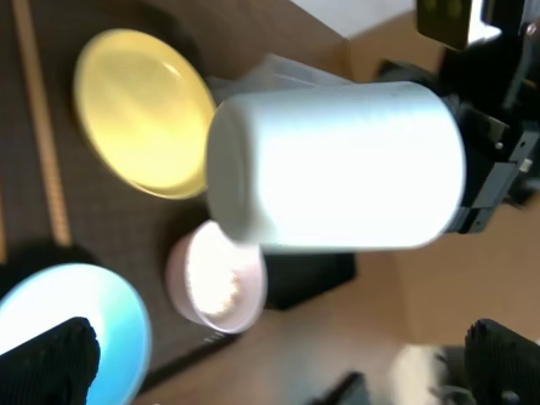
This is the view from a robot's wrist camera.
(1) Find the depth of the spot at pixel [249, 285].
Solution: It's 48.8 cm away.
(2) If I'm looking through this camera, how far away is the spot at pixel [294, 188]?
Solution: 13.6 cm, roughly.
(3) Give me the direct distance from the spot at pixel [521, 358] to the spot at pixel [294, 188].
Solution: Best guess: 8.2 cm.
